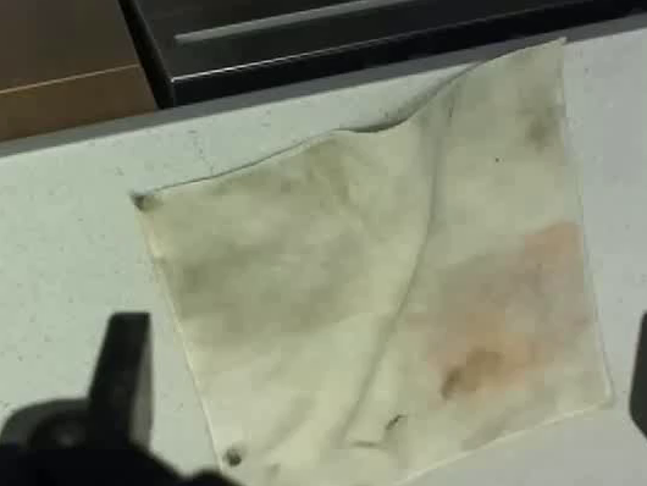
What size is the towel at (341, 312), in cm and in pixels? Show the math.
Actual size ≈ 27.4 cm
Opposite edges: (192, 370), (579, 221)
Size in the image = sqrt((579 - 192)^2 + (370 - 221)^2) = 415 px
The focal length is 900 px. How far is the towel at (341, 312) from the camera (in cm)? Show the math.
Depth = focal length * actual size / size in the image = 900 * 27.4 / 415 = 59.4 cm
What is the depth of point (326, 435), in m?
0.635
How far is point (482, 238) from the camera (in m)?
0.582
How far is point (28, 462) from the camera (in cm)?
11.2
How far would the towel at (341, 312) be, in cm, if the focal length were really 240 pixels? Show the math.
Depth = focal length * actual size / size in the image = 240 * 27.4 / 415 = 15.8 cm
